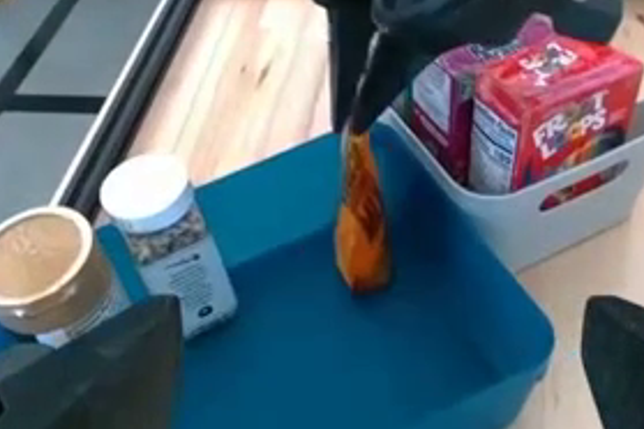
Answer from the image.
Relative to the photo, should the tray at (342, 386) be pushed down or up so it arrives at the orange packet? up
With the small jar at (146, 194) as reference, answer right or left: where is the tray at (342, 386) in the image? right
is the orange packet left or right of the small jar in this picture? right
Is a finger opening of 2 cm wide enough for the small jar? no
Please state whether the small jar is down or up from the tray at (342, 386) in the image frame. up
